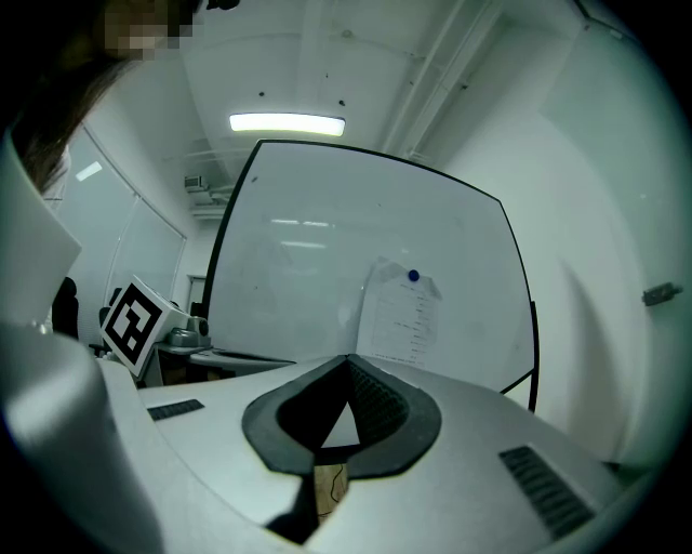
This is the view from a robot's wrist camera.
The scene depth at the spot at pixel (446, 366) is 35.6 cm.
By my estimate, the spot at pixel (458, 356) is 37.2 cm from the camera.
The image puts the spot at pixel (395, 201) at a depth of 47.3 cm.
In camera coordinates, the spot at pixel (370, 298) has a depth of 36.2 cm.
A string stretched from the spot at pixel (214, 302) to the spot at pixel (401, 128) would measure 264.0 cm.
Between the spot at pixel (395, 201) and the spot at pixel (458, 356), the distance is 49.0 cm.
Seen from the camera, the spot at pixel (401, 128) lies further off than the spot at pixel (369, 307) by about 131.5 cm.
